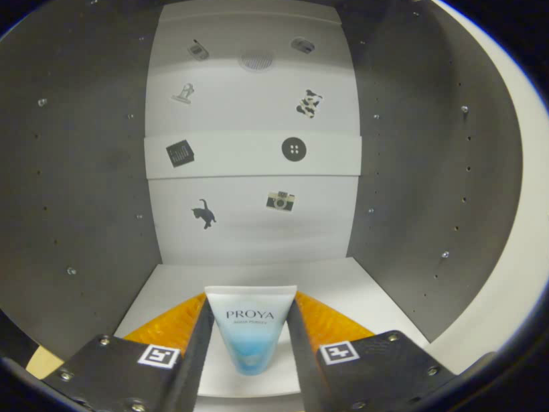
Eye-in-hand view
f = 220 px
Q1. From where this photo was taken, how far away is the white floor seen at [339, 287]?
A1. approx. 288 millimetres

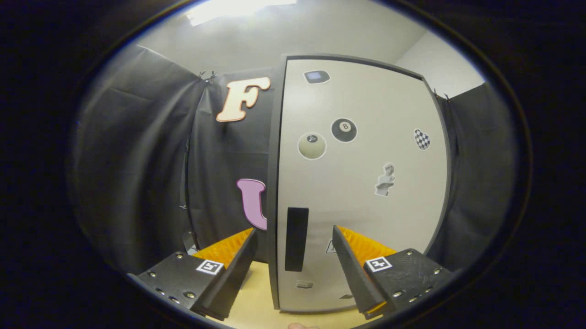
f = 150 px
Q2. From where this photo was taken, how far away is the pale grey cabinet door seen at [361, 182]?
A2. approx. 229 millimetres

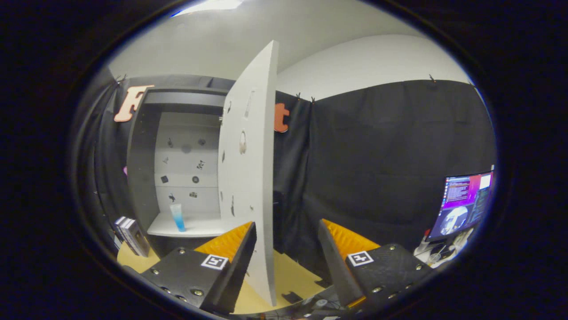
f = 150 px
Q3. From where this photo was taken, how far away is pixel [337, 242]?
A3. approx. 97 millimetres

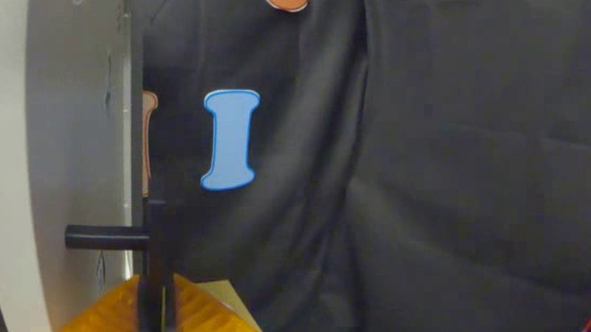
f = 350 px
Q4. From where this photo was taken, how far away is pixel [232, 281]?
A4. approx. 1038 millimetres

